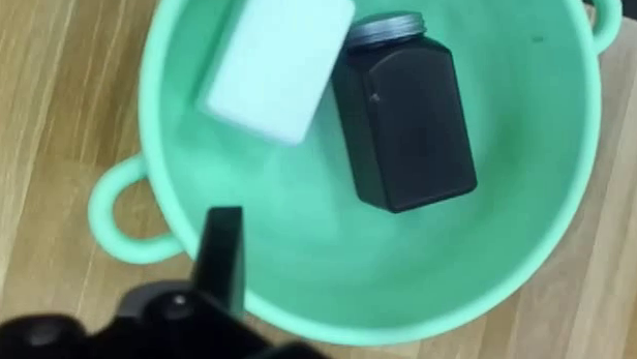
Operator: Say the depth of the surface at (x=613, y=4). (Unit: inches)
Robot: 11
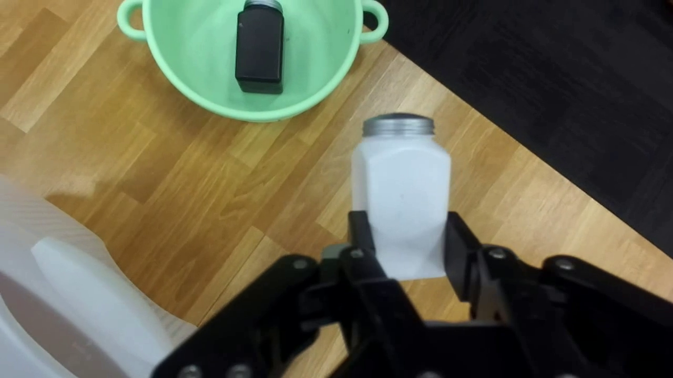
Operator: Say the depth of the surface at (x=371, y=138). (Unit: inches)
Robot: 6
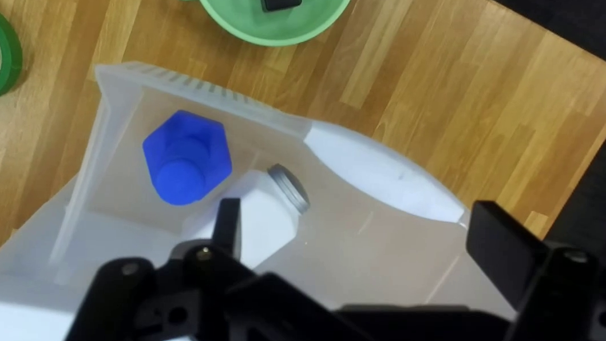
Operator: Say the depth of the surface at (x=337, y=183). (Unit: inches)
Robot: 10
